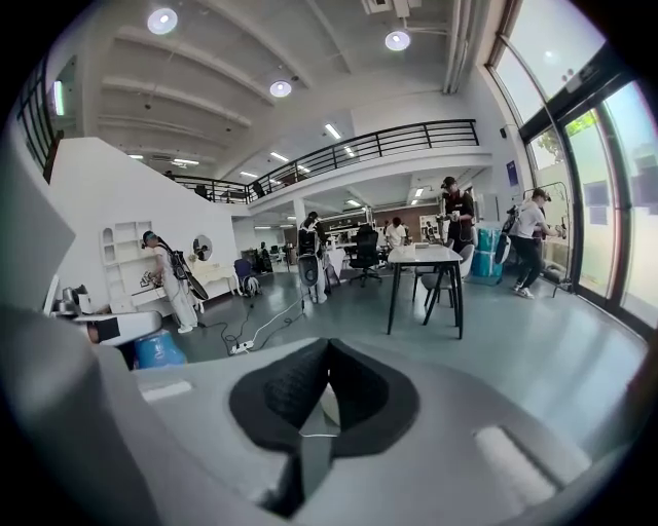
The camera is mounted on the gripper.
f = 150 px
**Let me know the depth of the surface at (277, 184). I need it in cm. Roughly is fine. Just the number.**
546

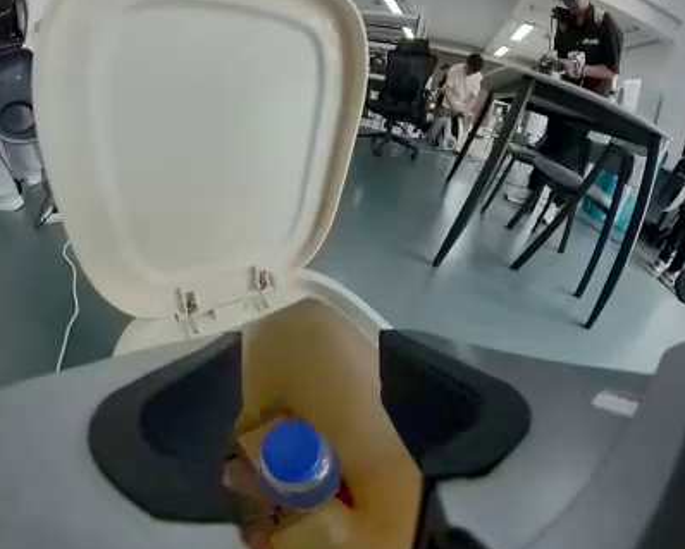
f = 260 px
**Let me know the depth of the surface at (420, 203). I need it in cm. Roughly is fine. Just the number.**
145

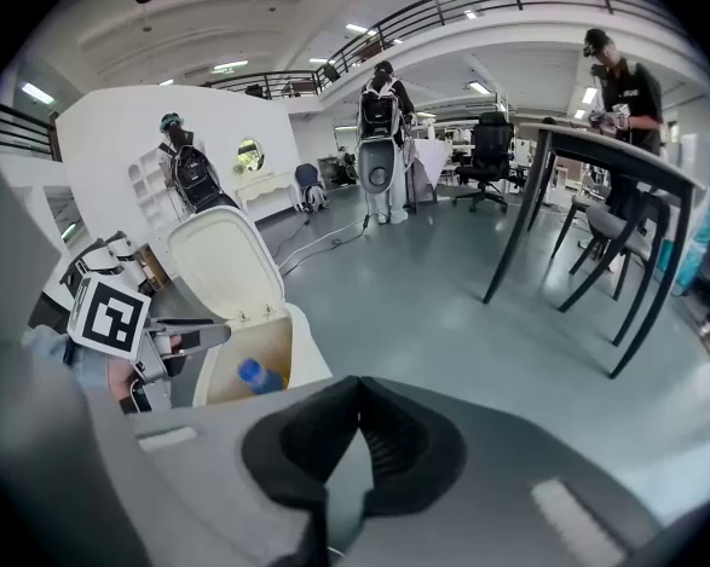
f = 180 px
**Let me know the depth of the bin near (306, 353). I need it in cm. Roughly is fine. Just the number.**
29

